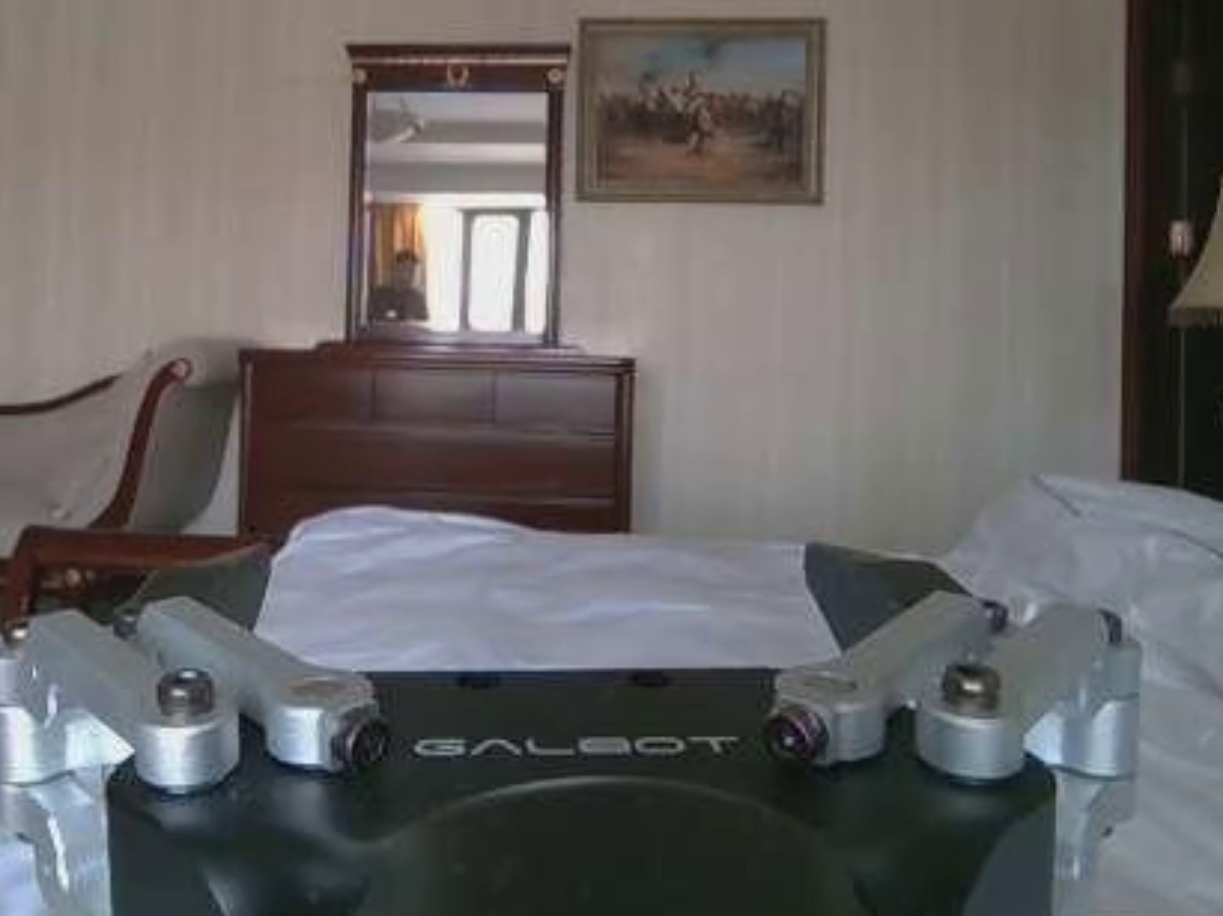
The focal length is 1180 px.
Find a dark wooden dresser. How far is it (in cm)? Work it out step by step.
Pixel: (514, 434)
Edge pixels: (243, 440), (630, 440)
Span in pixels = 630 - 243 = 387 px
True span ~ 108.8 cm
Distance from the camera = focal length * true span / span in pixels = 1180 * 108.8 / 387 = 331.7 cm
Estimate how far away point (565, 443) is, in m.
3.249
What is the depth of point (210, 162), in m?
3.804
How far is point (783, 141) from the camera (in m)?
3.642
